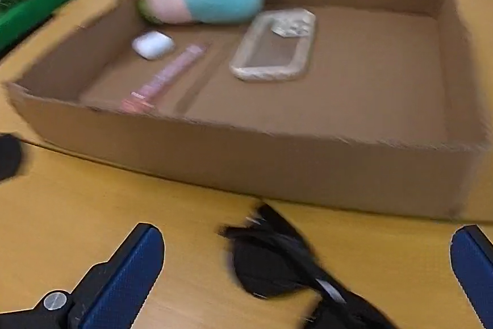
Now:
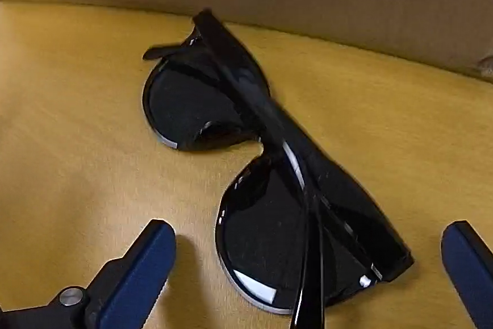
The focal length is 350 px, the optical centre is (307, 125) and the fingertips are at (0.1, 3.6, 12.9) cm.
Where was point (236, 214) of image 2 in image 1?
out of view
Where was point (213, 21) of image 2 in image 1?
[270, 210]
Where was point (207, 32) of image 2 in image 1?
[267, 217]
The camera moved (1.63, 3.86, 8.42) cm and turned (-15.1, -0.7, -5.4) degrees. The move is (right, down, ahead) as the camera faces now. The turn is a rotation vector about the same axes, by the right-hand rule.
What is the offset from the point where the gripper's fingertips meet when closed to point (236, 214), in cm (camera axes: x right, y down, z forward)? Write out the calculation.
In image 1: out of view, so can't triangulate
Depth by eye ≈ 11.8 cm
Right of the camera = (x - centre x) * depth / focal length = (236 - 307) * 11.8 / 350 = -2.4 cm
Down from the camera = (y - centre y) * depth / focal length = (214 - 125) * 11.8 / 350 = 3.0 cm
From the fingertips = (right, down, depth) - fingertips = (-2.4, 3.0, 11.8) - (0.1, 3.6, 12.9) = (-2.5, -0.6, -1.1) cm
Between the fingers? maybe
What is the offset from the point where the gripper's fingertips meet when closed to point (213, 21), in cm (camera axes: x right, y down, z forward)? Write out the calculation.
In image 1: (270, 210)
Lens distortion: too large to triangulate
Depth by eye ≈ 14.6 cm
Right of the camera ≈ -4.2 cm
Down from the camera ≈ -4.6 cm
From the fingertips = (right, down, depth) - fingertips = (-4.2, -4.6, 14.6) - (0.1, 3.6, 12.9) = (-4.3, -8.2, 1.7) cm
Between the fingers? no
